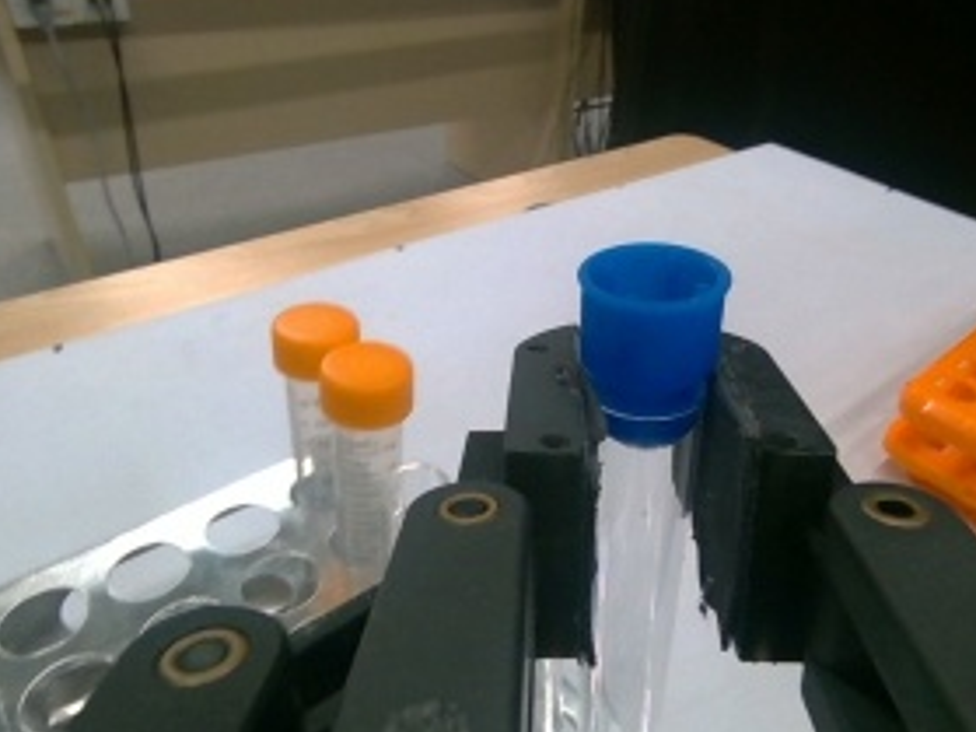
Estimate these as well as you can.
Edge to edge, how wide is the blue cap at (x=655, y=285)?
A: 0.7 in
B: 1.3 in
Answer:
A
Depth reading at the blue cap at (x=655, y=285)?
A: 17.1 in
B: 8.1 in
C: 3.9 in
Answer:
C
How long is the blue cap at (x=655, y=285)?
A: 3.2 in
B: 1.8 in
C: 1.0 in
Answer:
C
